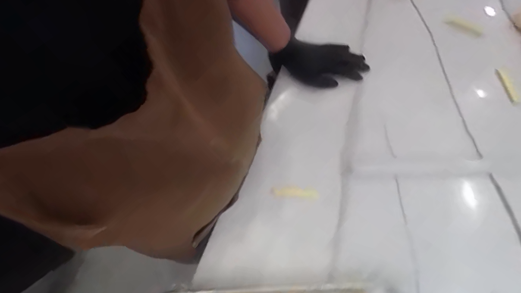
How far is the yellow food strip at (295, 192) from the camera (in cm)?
58.4
